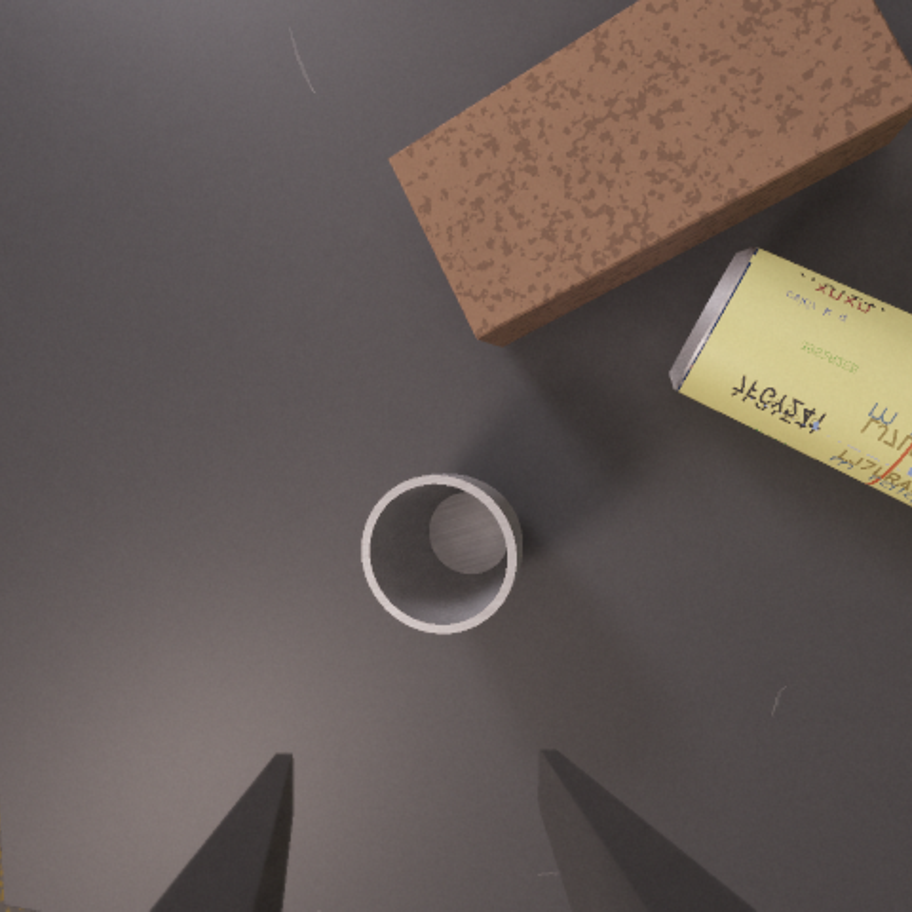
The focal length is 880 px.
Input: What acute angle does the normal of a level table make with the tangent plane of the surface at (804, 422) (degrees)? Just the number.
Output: 45
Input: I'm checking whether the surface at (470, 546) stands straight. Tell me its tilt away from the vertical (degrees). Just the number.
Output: 90
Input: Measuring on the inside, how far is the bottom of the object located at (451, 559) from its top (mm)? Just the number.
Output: 52
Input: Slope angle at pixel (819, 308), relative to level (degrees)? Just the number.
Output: 32
